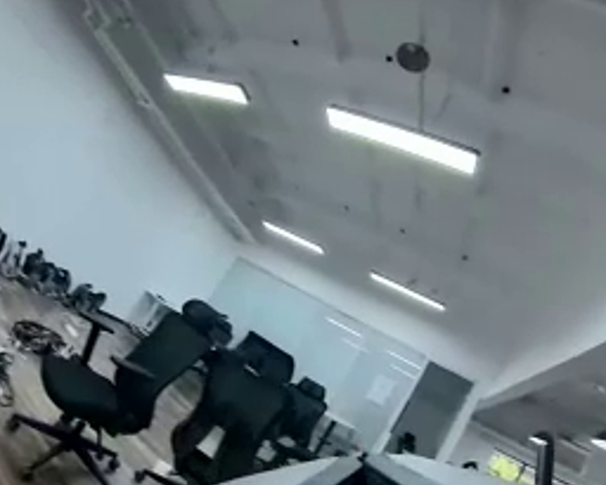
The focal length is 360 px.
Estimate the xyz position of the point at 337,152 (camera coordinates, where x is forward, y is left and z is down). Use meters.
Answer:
(4.707, -0.441, -1.203)

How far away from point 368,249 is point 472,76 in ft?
13.519

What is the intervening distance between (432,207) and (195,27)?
3.708m

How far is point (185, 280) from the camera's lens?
6705 millimetres

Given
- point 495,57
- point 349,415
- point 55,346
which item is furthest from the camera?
point 349,415

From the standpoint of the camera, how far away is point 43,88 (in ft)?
12.173

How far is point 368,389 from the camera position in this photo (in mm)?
5391

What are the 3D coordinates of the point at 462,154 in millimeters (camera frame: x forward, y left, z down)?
(2205, -1044, -600)

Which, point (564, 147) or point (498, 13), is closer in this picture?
point (498, 13)

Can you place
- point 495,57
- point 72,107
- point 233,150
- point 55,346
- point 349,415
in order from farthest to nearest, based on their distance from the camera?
point 233,150, point 349,415, point 72,107, point 55,346, point 495,57

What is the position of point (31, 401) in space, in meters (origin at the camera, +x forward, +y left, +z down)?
(1.896, 1.741, 0.946)

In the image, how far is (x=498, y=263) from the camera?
4.417 metres

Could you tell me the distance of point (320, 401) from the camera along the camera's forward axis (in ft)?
12.065

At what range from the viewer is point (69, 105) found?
4046 millimetres

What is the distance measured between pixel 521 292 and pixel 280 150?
13.789 ft

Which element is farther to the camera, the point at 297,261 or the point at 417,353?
the point at 297,261

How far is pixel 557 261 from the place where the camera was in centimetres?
355.7

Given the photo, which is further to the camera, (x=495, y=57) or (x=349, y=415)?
(x=349, y=415)

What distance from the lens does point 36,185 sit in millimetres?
4024

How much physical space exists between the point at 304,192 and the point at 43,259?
13.458ft

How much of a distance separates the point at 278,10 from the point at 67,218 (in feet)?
12.037

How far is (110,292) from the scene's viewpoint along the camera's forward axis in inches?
212.59

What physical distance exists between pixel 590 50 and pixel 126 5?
414.4 centimetres
